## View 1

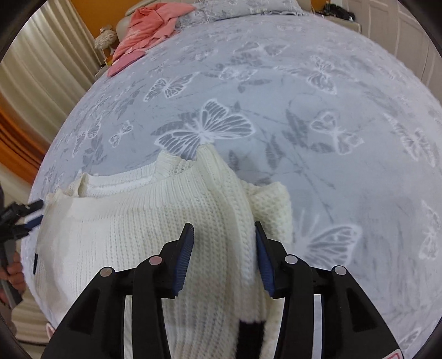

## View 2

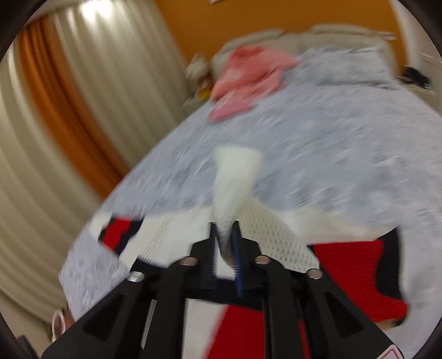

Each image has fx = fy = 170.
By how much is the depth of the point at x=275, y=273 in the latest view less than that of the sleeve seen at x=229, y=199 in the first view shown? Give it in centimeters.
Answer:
5.3
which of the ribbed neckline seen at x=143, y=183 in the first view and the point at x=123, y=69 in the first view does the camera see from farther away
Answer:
point at x=123, y=69 in the first view
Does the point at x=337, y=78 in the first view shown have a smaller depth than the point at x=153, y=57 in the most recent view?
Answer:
yes
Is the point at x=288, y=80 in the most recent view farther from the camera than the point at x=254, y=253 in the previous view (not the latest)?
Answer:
yes
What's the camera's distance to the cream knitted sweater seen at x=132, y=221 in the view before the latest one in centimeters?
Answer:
14.8
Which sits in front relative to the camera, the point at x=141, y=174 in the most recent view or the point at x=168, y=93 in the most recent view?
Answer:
point at x=141, y=174 in the most recent view
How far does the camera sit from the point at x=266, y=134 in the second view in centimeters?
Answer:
57.3
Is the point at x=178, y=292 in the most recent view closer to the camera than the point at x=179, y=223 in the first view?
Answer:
yes
